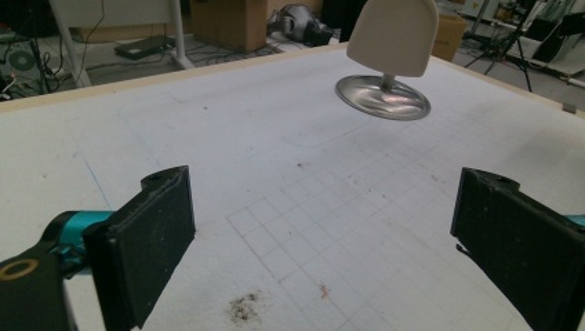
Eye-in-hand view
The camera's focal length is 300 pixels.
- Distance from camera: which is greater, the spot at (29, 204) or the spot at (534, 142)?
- The farther one is the spot at (534, 142).
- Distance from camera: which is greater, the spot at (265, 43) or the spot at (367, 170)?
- The farther one is the spot at (265, 43).
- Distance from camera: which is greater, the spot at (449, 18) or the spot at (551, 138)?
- The farther one is the spot at (449, 18).
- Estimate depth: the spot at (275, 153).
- 32.6cm from the camera.
